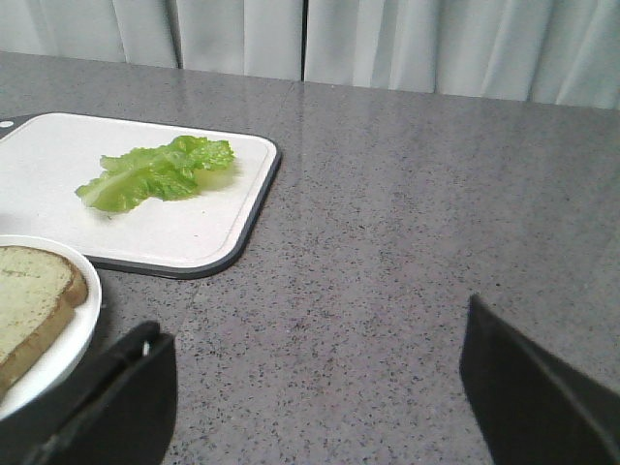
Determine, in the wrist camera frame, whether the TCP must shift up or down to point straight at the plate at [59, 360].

down

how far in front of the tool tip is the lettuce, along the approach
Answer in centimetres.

approx. 35.4 centimeters

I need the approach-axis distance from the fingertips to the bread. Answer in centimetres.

approx. 19.8 centimeters

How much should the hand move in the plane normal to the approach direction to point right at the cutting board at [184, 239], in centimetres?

11.0 centimeters to the left, then 8.8 centimeters down

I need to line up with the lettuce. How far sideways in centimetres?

14.7 centimeters to the left

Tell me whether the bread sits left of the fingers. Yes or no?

yes

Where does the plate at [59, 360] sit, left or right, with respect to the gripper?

left

